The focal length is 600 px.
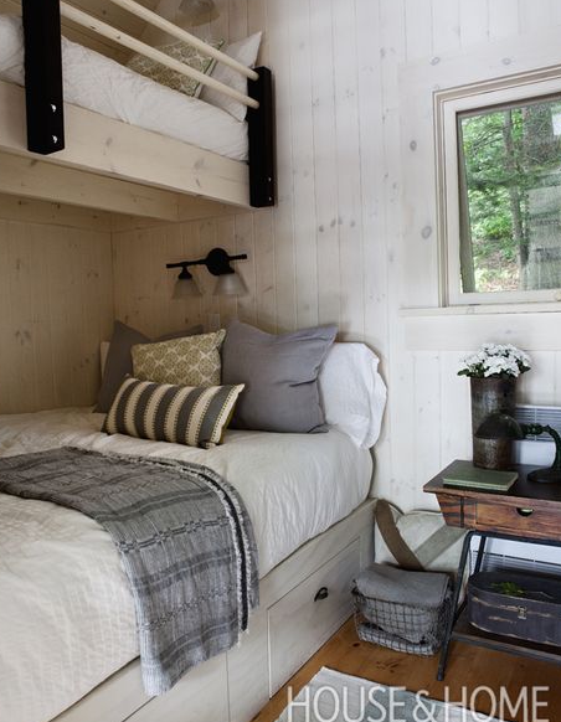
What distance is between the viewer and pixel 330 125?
2507 millimetres

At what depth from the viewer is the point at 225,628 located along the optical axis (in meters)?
1.46

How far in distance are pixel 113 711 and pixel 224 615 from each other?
330 mm

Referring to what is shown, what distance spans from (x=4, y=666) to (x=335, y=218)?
2012mm

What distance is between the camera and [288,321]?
8.78 feet

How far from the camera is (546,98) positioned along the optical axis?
2.16 m

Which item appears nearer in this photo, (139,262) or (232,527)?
(232,527)

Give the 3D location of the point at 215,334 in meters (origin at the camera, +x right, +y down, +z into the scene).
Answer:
(-0.26, -0.11, 2.44)

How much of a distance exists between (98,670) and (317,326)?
166 cm

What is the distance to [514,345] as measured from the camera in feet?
7.04

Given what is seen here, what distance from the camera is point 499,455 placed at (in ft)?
6.43

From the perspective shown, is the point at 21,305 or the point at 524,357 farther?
the point at 21,305

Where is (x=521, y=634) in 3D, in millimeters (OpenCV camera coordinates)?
(743, 843, 1855)

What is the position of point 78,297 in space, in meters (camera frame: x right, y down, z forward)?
(-1.04, -0.33, 3.09)

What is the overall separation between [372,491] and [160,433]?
964mm

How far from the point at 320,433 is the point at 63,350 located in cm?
150

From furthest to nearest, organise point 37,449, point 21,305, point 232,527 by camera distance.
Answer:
point 21,305 > point 37,449 > point 232,527

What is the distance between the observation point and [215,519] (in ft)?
4.89

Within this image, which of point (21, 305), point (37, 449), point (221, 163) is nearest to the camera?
point (37, 449)

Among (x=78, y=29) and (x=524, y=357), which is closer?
(x=524, y=357)

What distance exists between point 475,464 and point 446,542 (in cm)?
43

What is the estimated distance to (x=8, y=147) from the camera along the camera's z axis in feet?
5.25

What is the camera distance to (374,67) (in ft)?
7.86
